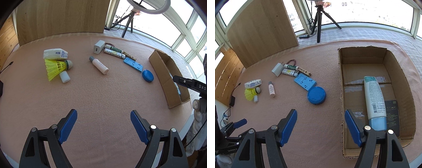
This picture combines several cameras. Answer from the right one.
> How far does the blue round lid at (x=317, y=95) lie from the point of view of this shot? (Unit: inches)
8.8 inches
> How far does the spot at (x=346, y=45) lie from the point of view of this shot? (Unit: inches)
12.6 inches
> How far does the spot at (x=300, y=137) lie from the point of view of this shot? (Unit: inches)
7.3 inches
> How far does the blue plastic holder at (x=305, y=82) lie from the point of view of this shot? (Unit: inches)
10.4 inches
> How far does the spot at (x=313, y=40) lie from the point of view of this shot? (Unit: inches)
16.4 inches
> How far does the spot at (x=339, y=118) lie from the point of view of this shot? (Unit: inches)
7.5 inches
